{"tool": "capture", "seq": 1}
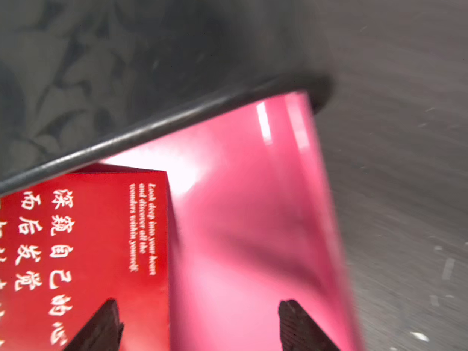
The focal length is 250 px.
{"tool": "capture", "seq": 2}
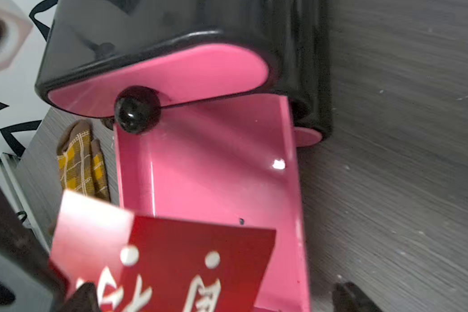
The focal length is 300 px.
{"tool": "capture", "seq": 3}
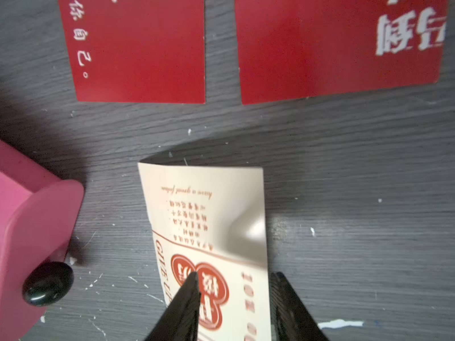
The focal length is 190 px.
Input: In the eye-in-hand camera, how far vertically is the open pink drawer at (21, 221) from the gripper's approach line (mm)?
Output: 8 millimetres up.
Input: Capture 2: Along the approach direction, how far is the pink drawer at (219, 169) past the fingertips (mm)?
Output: Roughly 155 millimetres.
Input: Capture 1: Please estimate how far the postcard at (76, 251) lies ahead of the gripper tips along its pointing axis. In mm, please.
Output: Roughly 42 millimetres.
